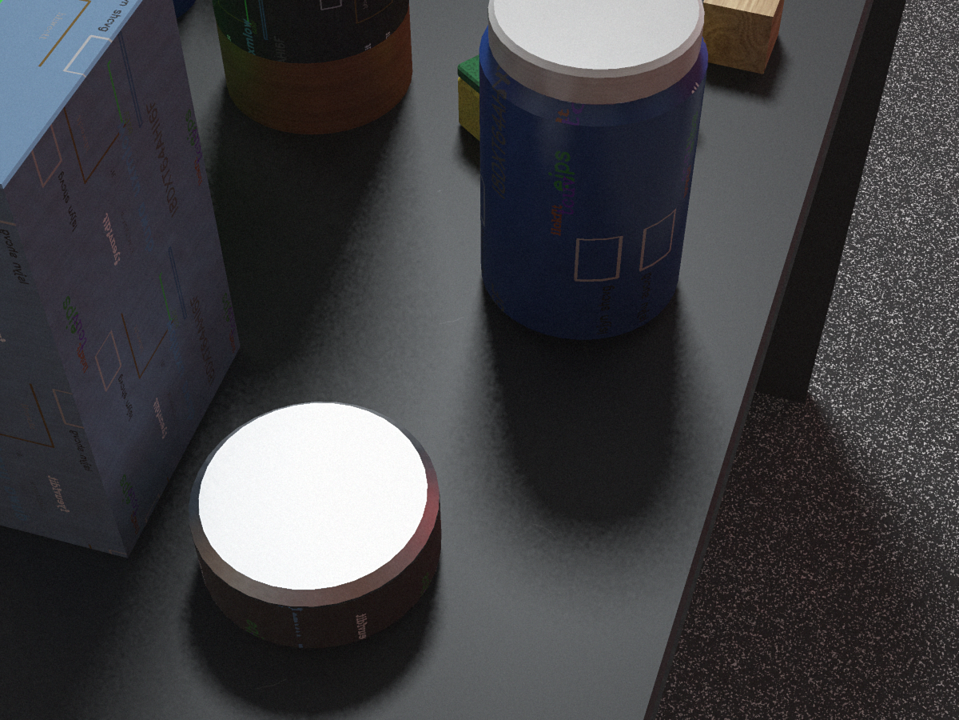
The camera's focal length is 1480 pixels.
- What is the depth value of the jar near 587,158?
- 0.513 m
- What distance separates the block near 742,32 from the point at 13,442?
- 0.384 m
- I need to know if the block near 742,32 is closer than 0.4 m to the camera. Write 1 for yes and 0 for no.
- 0
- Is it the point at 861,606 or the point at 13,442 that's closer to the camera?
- the point at 13,442
